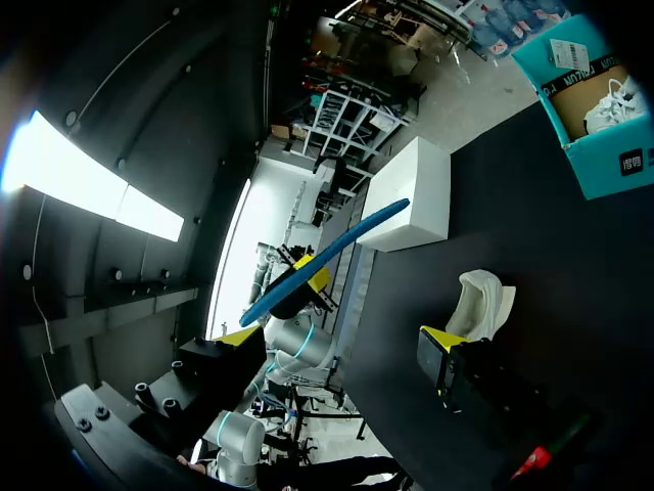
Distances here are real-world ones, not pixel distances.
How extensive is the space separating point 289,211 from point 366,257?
404.1 cm

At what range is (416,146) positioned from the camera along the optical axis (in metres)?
0.57

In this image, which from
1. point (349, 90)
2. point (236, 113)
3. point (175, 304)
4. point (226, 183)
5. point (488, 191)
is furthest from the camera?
point (226, 183)

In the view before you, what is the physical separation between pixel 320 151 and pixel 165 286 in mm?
4424

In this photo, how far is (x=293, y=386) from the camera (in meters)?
2.05

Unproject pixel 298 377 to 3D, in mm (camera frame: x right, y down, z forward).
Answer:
(-461, 1334, 1963)

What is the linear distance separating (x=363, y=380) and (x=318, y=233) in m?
3.88

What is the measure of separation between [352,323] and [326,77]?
3356 millimetres

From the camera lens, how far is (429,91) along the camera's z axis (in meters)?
2.40

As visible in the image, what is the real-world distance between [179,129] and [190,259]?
2.99 m

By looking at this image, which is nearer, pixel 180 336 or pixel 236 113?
pixel 236 113

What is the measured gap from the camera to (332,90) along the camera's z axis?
2582 millimetres

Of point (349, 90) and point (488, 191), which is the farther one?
point (349, 90)

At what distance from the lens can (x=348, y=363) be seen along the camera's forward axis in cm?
93.5

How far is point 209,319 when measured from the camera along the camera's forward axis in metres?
4.09

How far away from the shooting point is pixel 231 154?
440.8 cm

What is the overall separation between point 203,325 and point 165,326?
3.398 ft

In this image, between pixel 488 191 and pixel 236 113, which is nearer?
pixel 488 191

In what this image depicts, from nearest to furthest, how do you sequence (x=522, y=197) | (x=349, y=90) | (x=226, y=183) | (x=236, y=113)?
(x=522, y=197) → (x=349, y=90) → (x=236, y=113) → (x=226, y=183)

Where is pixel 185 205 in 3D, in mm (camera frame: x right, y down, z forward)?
(-3046, -906, 3288)

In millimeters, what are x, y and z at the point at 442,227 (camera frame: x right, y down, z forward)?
(282, -68, 555)

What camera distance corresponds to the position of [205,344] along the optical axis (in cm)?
7.0

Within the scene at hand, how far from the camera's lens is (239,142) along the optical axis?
441.0cm
